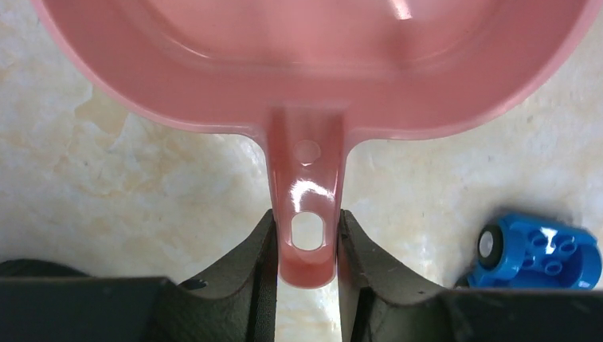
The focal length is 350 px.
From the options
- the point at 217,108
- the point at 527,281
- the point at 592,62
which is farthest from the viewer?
the point at 527,281

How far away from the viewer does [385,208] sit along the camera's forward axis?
22.1 cm

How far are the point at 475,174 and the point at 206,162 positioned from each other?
0.546 ft

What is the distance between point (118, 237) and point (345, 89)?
0.750 ft

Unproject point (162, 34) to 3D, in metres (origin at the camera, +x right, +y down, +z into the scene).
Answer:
(-0.047, -0.046, 0.118)

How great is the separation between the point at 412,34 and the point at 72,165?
9.27 inches

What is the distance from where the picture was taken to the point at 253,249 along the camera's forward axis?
0.329 ft

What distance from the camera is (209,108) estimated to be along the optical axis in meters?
0.108

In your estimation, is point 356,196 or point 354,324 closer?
point 354,324

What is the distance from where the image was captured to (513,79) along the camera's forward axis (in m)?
0.093

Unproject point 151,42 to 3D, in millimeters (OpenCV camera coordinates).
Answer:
(-50, -42, 115)

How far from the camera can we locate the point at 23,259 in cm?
28.9

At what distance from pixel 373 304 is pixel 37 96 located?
0.814 ft

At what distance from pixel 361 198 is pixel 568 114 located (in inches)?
4.80

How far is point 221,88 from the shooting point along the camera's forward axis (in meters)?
0.115

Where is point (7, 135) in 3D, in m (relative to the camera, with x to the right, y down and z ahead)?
(-0.199, -0.024, 0.236)

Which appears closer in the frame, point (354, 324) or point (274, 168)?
point (354, 324)

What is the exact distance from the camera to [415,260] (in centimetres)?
23.7

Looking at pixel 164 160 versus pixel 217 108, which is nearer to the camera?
pixel 217 108

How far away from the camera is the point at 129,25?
10.9 cm

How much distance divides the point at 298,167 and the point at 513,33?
75 mm

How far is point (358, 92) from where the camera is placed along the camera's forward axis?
114 millimetres

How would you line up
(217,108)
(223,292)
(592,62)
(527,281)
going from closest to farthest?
(223,292) < (217,108) < (592,62) < (527,281)
